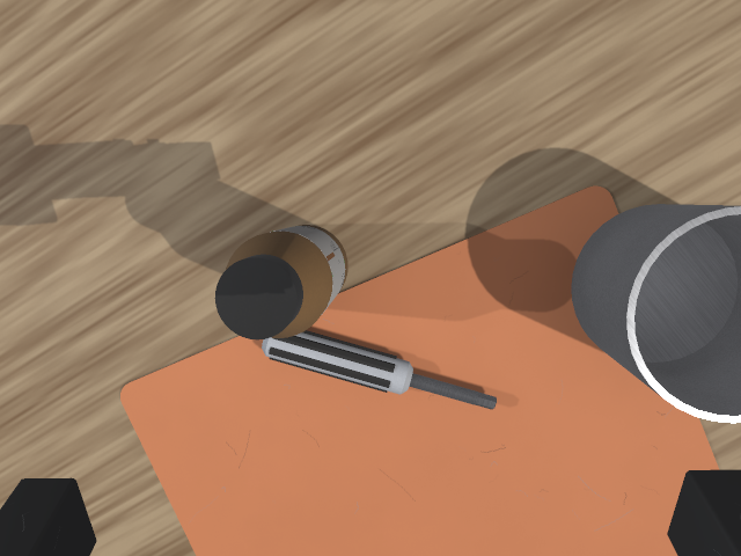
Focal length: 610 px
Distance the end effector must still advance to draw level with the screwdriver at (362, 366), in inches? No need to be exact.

7 inches

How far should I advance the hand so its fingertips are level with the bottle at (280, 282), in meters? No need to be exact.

0.12 meters

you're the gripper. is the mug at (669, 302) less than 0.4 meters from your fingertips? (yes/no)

yes

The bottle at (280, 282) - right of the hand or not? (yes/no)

no

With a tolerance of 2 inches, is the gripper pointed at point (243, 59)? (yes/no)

no

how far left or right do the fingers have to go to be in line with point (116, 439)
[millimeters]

147 millimeters left

